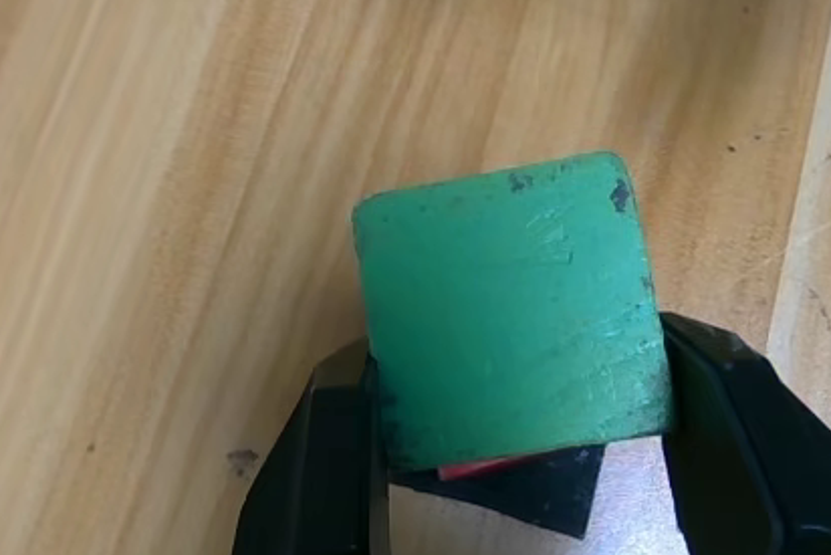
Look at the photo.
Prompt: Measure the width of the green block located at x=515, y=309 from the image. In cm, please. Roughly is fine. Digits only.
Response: 4

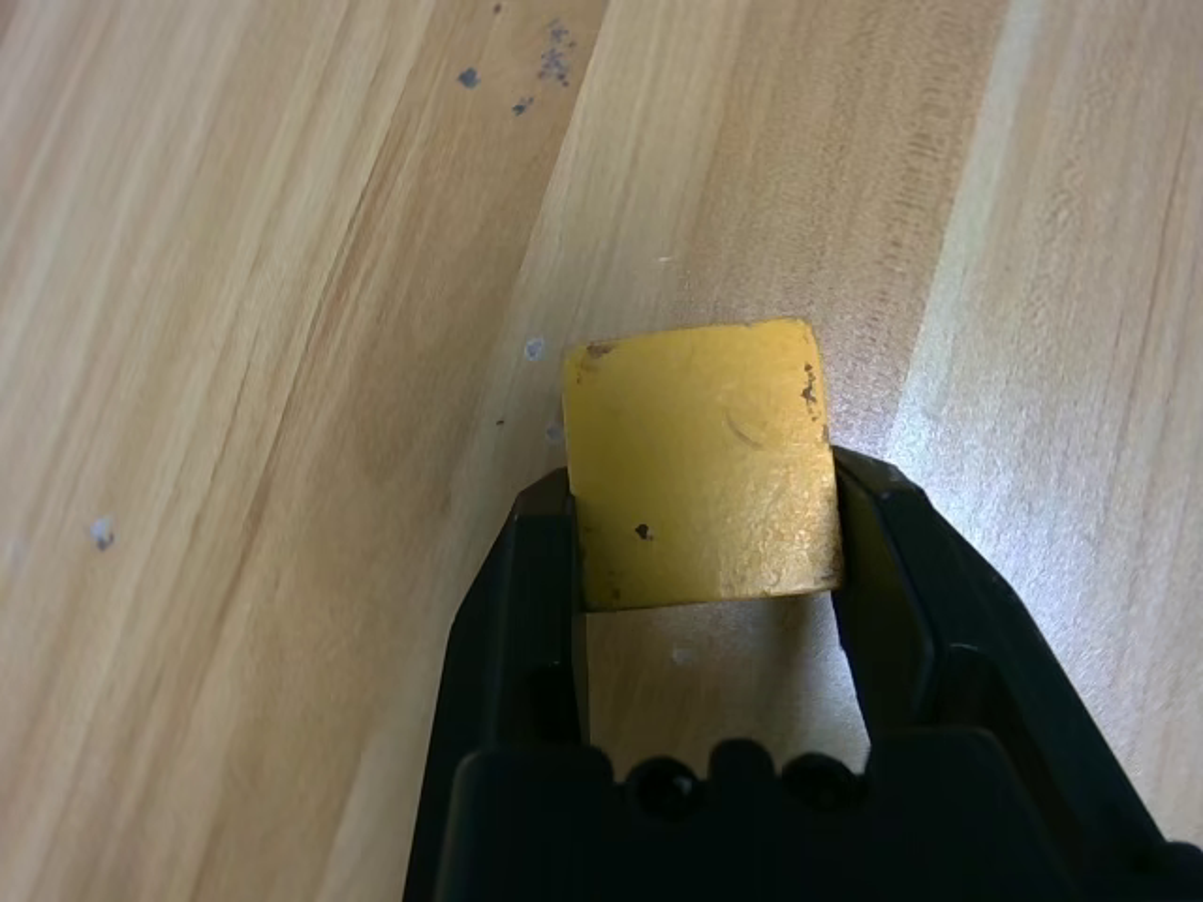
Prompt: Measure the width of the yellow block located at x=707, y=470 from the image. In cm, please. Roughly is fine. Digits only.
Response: 4

